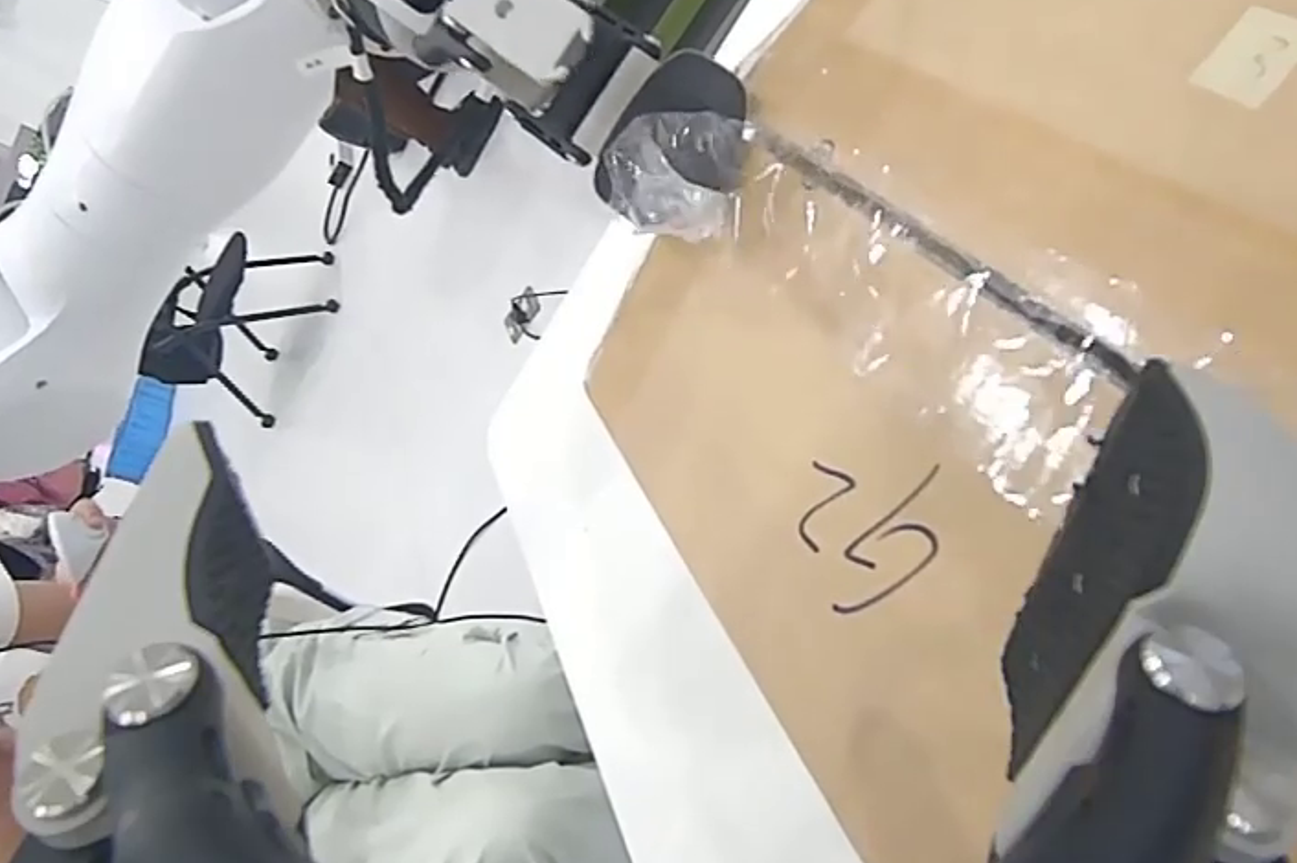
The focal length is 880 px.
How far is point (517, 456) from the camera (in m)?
0.734
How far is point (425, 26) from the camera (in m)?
0.283
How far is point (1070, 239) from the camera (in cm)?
19.6
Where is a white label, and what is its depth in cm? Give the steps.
Pixel: (1264, 46)
Opposite edges: (1224, 94), (1289, 17)
Size in the image = √((1289 − 1224)² + (94 − 17)²) = 101 px
True size ≈ 2.1 cm
Depth = focal length × true size ÷ size in the image = 880 × 2.1 ÷ 101 = 18.3 cm
